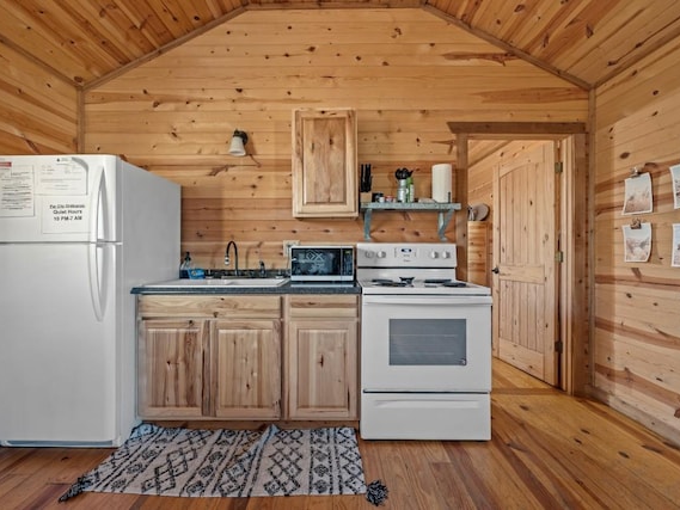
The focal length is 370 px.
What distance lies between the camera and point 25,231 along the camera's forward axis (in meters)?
2.07

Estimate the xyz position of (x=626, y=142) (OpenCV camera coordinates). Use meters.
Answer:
(2.01, -0.79, 2.60)

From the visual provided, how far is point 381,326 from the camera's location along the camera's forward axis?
2215 mm

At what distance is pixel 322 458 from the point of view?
200cm

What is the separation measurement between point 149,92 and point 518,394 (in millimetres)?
3794

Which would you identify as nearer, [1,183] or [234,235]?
[1,183]

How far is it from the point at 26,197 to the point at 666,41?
388cm

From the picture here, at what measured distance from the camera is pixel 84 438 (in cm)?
208

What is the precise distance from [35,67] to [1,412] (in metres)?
2.19

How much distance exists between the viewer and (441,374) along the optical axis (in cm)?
218

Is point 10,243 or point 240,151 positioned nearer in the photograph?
point 10,243

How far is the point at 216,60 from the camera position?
9.74 feet

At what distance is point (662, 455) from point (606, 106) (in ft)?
7.76

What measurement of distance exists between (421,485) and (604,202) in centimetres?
244

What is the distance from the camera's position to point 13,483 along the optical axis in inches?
71.2

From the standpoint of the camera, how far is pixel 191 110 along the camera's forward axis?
2.98 meters

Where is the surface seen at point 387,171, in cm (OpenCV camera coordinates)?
(38, -67, 298)

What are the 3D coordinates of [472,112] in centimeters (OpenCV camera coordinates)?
(107, -115, 299)

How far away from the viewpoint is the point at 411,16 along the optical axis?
296 centimetres

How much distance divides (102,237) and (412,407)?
2.03 m

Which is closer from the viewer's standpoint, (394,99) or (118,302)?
(118,302)
